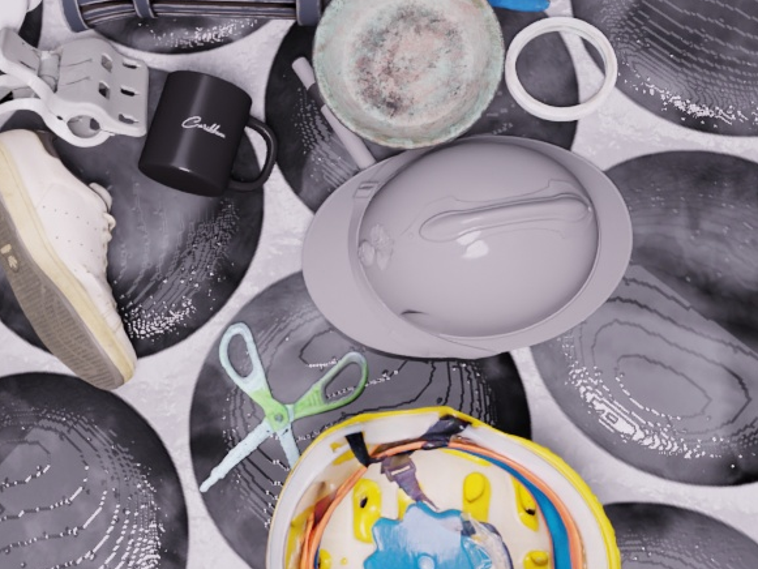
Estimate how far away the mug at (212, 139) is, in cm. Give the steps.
Opposite edges: (139, 156), (276, 156)
Physical size ≈ 11.9 cm
Size in the image = 276 − 139 = 137 px
Focal length ≈ 1200 px
Depth = focal length × physical size / size in the image = 1200 × 11.9 / 137 = 104.2 cm
